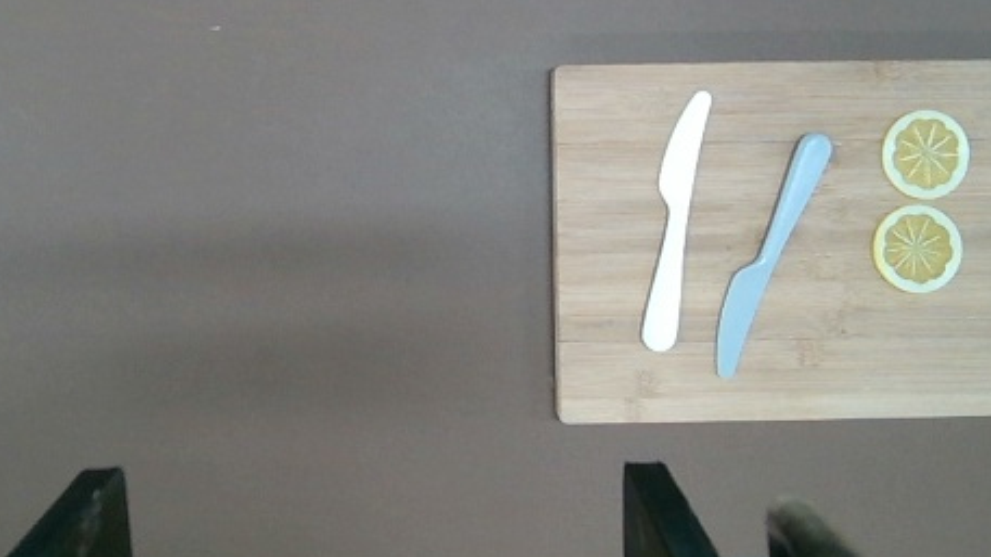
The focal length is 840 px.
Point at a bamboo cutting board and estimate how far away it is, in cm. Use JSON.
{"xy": [857, 376], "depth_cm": 55.5}
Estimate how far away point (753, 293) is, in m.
0.55
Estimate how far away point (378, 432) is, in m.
0.57
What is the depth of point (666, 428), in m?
0.56
